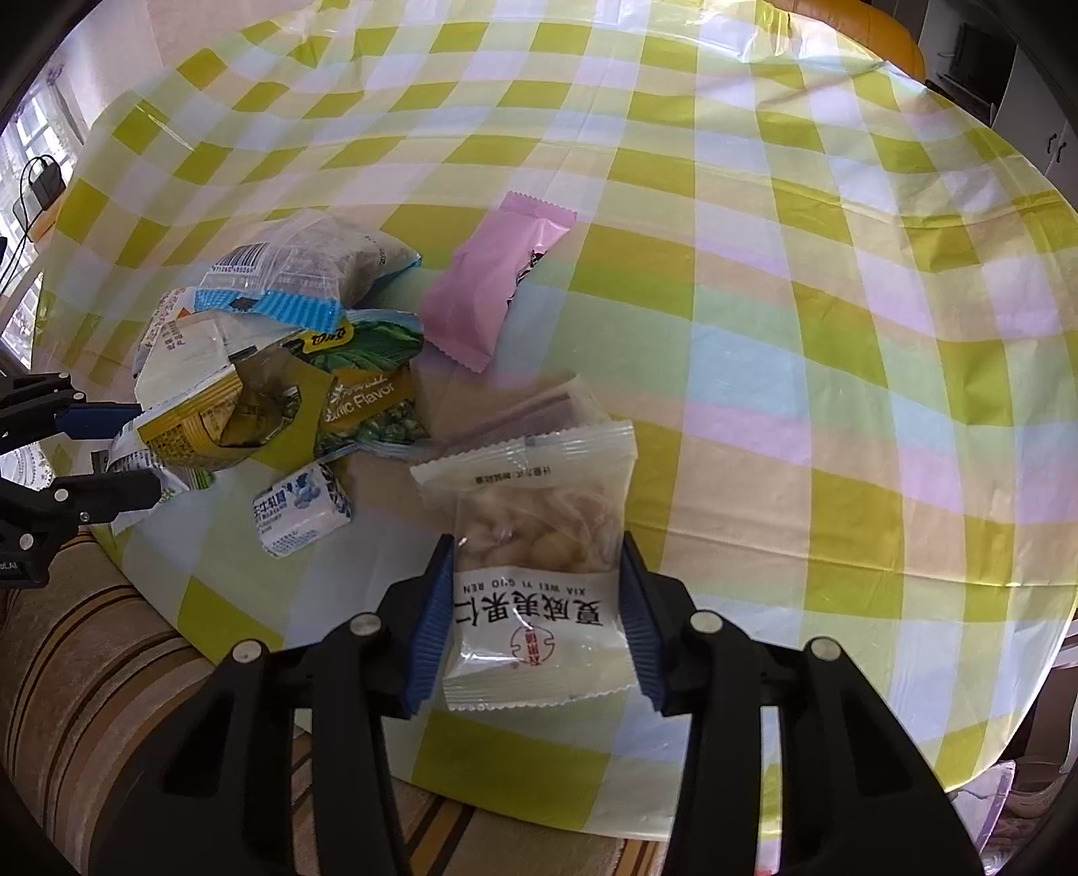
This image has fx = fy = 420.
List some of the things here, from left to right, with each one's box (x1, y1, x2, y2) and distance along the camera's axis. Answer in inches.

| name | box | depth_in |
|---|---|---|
| yellow snack wrapper | [137, 367, 284, 471] | 4.2 |
| clear blue plastic bag | [194, 210, 420, 332] | 4.5 |
| small white candy wrapper | [253, 462, 352, 557] | 4.6 |
| green snack bag | [283, 310, 429, 459] | 5.1 |
| pink snack packet | [420, 192, 577, 373] | 5.8 |

